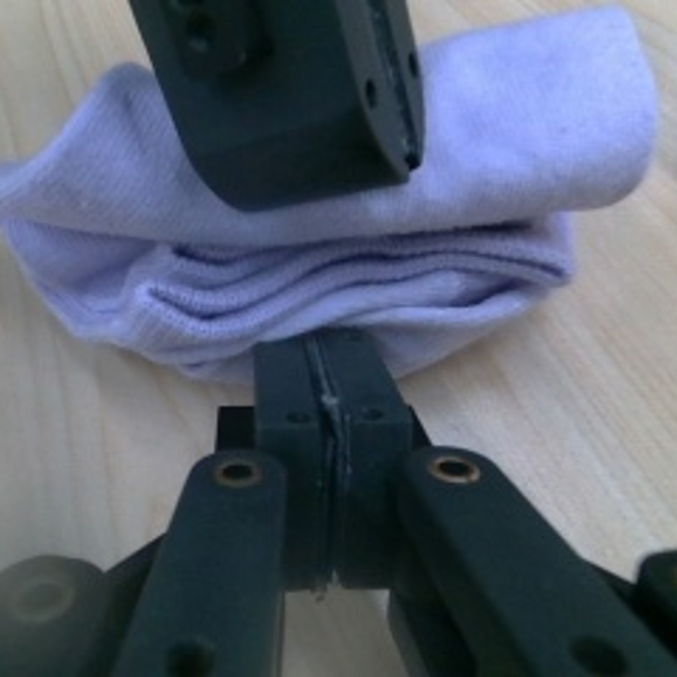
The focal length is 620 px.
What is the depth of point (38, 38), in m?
0.181
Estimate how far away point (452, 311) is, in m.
0.090
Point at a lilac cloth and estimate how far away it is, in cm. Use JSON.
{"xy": [173, 275], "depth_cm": 9.5}
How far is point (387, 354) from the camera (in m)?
0.096
